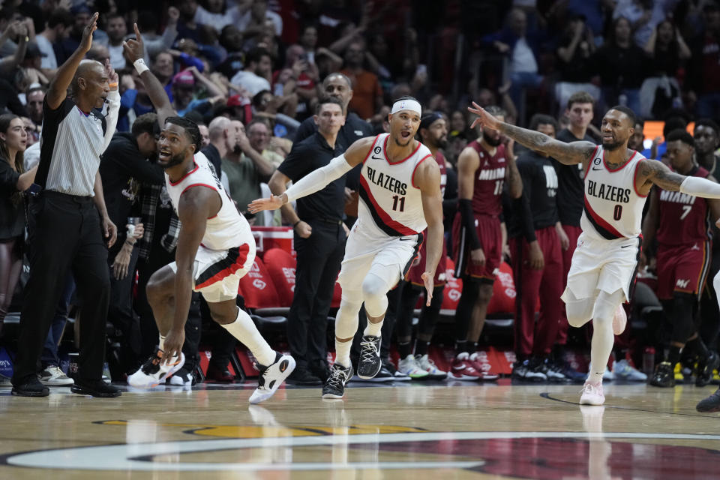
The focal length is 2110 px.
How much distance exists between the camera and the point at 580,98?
21.3m

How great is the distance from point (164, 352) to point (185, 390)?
13.0ft

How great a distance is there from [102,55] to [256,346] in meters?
8.53

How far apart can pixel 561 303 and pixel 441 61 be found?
39.0ft

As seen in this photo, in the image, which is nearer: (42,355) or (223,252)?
(223,252)

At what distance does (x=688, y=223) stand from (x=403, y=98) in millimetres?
6513

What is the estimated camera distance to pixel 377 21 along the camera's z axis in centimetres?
3387

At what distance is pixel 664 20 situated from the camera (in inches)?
1388

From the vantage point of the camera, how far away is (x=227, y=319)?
48.8ft

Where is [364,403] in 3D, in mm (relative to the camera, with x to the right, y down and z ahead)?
(30, 1203, 15562)

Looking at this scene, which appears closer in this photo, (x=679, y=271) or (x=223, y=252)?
(x=223, y=252)

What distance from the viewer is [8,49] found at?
22906 mm

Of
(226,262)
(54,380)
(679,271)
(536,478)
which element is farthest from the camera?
(679,271)

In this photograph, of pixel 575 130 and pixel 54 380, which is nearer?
pixel 54 380

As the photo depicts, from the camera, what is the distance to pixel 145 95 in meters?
22.5

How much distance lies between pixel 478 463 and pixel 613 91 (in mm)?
24157

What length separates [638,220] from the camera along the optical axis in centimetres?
1706

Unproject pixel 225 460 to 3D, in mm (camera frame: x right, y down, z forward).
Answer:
(-611, 1002, 9578)

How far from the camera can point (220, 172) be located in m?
19.4

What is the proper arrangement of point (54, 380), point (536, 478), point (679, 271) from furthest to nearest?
point (679, 271) → point (54, 380) → point (536, 478)

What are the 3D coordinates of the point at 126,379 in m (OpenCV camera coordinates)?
(-2.08, 1.24, 18.81)

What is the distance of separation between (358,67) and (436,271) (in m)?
9.66

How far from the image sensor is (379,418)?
529 inches
